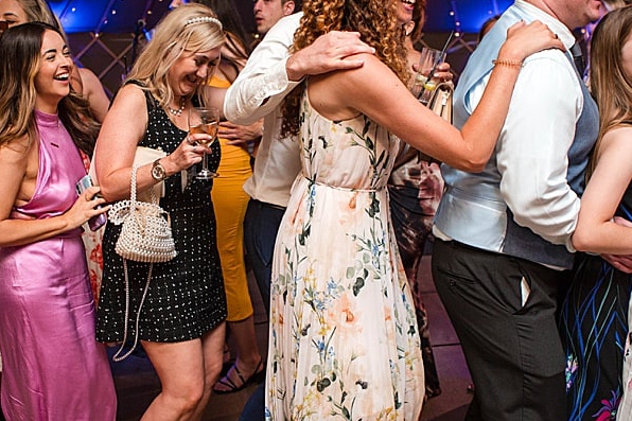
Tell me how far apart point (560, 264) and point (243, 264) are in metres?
1.47

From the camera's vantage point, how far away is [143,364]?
3.33 m

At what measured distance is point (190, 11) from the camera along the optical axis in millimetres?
2035

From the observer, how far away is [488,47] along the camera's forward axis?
171 cm

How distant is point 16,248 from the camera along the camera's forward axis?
1993 millimetres

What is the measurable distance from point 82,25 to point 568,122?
401 cm

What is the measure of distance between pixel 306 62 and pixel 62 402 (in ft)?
3.59

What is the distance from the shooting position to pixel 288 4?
9.83 ft

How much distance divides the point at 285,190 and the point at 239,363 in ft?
3.23

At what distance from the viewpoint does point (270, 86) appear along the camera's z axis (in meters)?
1.65

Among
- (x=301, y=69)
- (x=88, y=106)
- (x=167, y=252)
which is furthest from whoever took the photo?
(x=88, y=106)

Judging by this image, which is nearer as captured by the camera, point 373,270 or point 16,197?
point 373,270

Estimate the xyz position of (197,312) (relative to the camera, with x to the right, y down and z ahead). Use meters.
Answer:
(-0.30, 0.26, 2.08)

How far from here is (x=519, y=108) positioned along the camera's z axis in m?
1.55

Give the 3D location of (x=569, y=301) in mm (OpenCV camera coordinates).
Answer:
(556, 199, 1813)

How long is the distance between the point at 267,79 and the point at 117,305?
2.45ft

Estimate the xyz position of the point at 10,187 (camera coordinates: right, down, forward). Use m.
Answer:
(-0.73, -0.06, 1.94)

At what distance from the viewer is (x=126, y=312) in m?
2.02

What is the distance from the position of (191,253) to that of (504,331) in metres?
0.83

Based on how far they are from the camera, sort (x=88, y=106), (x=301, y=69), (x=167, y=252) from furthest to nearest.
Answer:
(x=88, y=106) > (x=167, y=252) > (x=301, y=69)

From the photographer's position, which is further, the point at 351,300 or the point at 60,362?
the point at 60,362

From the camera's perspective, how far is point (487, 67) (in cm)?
167
